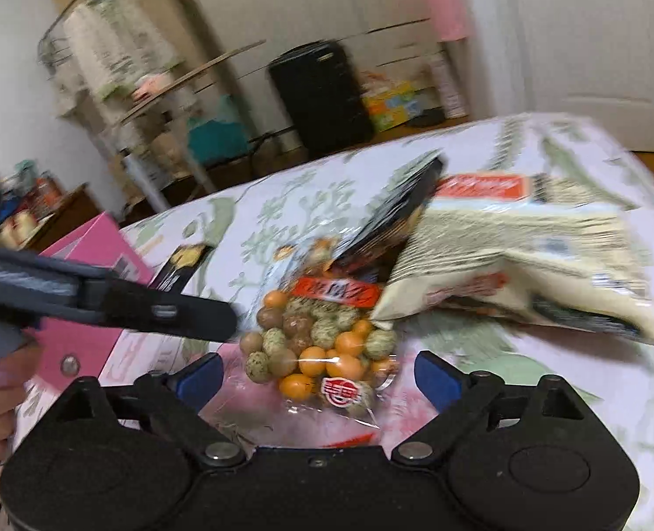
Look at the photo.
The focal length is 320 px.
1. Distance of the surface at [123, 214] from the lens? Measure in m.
It's about 1.762 m away.
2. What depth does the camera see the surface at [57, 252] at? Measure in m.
Around 0.406 m.
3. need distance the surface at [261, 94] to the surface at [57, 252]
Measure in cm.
Approximately 139.7 cm.
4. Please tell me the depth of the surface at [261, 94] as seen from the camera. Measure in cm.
Looks like 150.5 cm.
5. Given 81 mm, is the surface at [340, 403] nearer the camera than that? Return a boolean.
False
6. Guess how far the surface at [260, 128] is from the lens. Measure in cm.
162.3 cm or so.
